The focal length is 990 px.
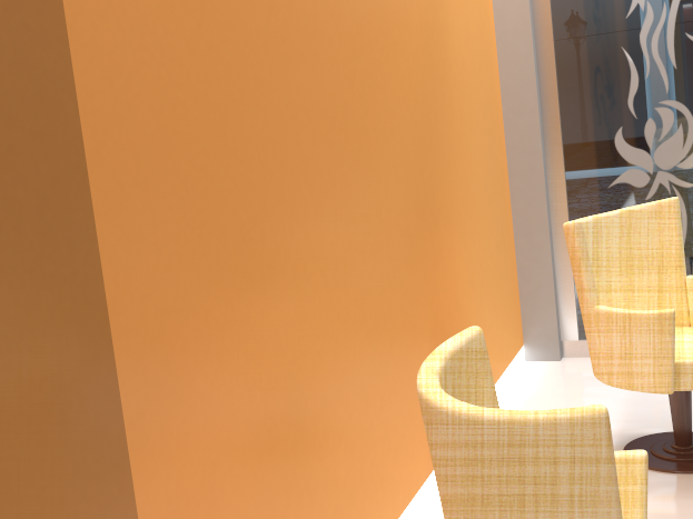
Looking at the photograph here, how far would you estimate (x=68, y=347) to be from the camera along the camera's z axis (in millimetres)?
1809

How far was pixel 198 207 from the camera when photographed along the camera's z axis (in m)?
2.29

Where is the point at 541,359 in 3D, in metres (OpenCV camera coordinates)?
(1.12, 0.58, 5.78)

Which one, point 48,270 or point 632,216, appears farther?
point 632,216

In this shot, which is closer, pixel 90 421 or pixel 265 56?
pixel 90 421

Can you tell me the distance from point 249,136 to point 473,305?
7.80ft

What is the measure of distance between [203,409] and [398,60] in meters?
1.99

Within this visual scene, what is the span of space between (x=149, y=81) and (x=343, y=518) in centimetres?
155

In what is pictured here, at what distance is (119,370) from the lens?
6.43ft

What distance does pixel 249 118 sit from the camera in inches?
101

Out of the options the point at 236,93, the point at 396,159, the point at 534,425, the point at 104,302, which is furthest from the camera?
the point at 396,159

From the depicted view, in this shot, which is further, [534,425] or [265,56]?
[265,56]

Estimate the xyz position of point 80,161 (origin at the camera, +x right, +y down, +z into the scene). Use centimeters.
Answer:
(-51, -19, 187)

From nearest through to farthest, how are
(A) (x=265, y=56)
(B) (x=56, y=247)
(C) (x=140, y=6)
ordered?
(B) (x=56, y=247)
(C) (x=140, y=6)
(A) (x=265, y=56)

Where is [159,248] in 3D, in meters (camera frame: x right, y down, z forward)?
(-0.41, -0.02, 2.13)

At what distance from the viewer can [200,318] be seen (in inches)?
89.7

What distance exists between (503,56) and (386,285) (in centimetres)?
246

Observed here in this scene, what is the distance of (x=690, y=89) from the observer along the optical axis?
5334 millimetres

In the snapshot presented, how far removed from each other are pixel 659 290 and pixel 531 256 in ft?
4.47

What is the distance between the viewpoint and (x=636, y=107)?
5441 mm

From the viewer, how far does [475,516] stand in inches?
72.6

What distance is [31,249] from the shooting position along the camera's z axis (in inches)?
67.9

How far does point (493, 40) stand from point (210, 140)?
3.44 metres
